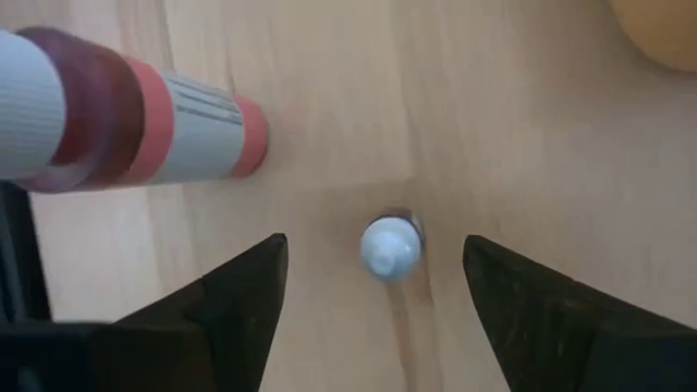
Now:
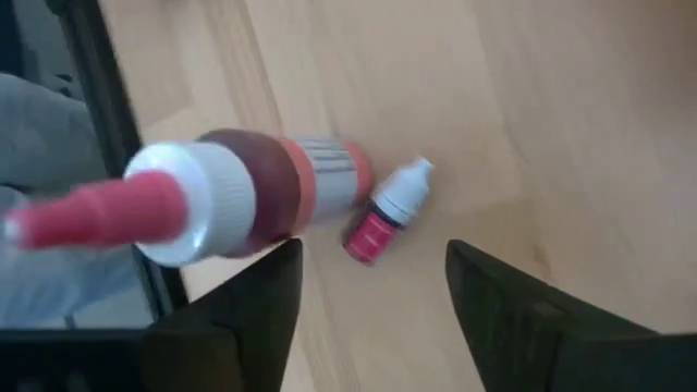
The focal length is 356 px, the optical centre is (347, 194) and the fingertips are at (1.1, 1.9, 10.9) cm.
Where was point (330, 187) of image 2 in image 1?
[198, 133]
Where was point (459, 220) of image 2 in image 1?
[341, 195]
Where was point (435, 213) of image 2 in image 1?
[317, 184]
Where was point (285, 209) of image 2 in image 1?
[119, 140]
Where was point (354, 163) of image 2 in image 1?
[242, 119]
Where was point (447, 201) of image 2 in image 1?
[335, 171]
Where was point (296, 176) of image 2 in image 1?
[141, 103]
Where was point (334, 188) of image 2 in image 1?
[206, 137]
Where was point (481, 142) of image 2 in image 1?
[380, 120]
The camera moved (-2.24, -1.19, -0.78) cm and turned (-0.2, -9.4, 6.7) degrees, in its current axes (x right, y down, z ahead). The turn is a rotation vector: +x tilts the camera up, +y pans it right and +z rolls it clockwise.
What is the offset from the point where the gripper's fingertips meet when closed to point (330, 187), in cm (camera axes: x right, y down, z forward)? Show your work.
In image 1: (198, 133)
Lens distortion: small
Without the rotation = (198, 133) rotated by (0.2, 9.4, -6.7) degrees = (257, 149)
Disparity in x = 257 − 330 = -73 px
Pixels from centre = 257 − 347 = -90 px
Depth = (focal length × move right − pixels from centre × move ahead) / disparity = (356 × (-2.24) − (-90) × (-0.78)) / (-73) = (-797.44 − 70.2) / (-73) = -867.64 / (-73) = 11.9 cm
Right of the camera = (x − centre x) × depth / focal length = (330 − 347) × 11.9 / 356 = -0.6 cm
Down from the camera = (y − centre y) × depth / focal length = (187 − 194) × 11.9 / 356 = -0.2 cm
From the fingertips = (right, down, depth) − fingertips = (-0.6, -0.2, 11.9) − (1.1, 1.9, 10.9) = (-1.7, -2.1, 1.0) cm
Between the fingers? no
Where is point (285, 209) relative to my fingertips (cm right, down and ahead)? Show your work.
In image 1: (119, 140)
Lens distortion: small
Without the rotation = (119, 140) rotated by (0.2, 9.4, -6.7) degrees = (190, 165)
Disparity in x = 190 − 285 = -95 px
Pixels from centre = 190 − 347 = -157 px
Depth = (focal length × move right − pixels from centre × move ahead) / disparity = (356 × (-2.24) − (-157) × (-0.78)) / (-95) = (-797.44 − 122.46) / (-95) = -919.9 / (-95) = 9.7 cm
Right of the camera = (x − centre x) × depth / focal length = (285 − 347) × 9.7 / 356 = -1.7 cm
Down from the camera = (y − centre y) × depth / focal length = (209 − 194) × 9.7 / 356 = 0.4 cm
From the fingertips = (right, down, depth) − fingertips = (-1.7, 0.4, 9.7) − (1.1, 1.9, 10.9) = (-2.8, -1.5, -1.2) cm
Between the fingers? maybe
